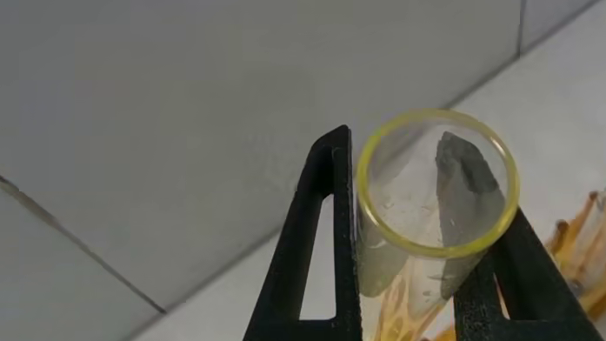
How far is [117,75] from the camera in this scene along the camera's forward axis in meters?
0.318

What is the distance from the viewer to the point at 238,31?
34.2cm

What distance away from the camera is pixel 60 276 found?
385 mm

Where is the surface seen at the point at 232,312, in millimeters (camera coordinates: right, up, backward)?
(-56, -114, -458)

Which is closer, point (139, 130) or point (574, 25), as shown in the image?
point (139, 130)

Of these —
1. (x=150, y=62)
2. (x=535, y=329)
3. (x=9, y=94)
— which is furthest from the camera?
(x=150, y=62)

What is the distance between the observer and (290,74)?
0.386 meters

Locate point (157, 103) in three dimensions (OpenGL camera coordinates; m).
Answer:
(-0.086, 0.040, -0.343)

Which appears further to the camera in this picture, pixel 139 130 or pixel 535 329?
pixel 139 130

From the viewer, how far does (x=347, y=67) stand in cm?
41.1

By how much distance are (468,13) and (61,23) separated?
308mm

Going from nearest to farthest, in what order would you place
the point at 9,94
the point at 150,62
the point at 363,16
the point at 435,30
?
the point at 9,94 → the point at 150,62 → the point at 363,16 → the point at 435,30

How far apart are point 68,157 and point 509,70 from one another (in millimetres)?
398

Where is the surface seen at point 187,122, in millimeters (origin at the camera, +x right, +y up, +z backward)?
(-73, 31, -363)

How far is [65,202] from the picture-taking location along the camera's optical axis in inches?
13.77

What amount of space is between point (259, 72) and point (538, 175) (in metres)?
0.253

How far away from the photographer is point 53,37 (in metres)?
0.287

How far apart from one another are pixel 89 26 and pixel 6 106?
0.059 metres

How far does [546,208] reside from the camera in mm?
441

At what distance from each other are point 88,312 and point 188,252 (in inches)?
3.21

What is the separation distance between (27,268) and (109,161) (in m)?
0.088

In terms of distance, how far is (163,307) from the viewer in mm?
467

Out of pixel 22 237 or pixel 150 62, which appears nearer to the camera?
pixel 150 62
